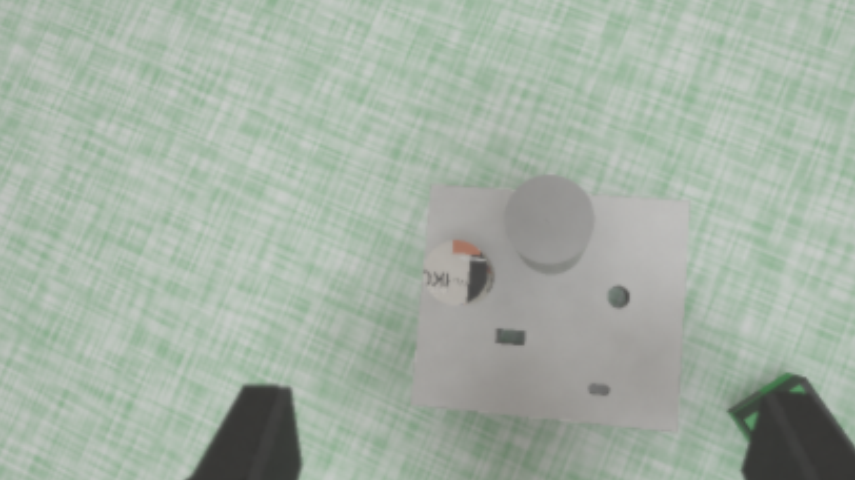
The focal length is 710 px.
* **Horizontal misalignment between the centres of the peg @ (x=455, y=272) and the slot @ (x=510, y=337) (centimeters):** 3.0 centimeters
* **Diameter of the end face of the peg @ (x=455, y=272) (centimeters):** 2.4 centimeters
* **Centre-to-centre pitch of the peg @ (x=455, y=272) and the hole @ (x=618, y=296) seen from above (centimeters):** 6.1 centimeters
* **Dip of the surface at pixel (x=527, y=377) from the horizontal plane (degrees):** 0 degrees
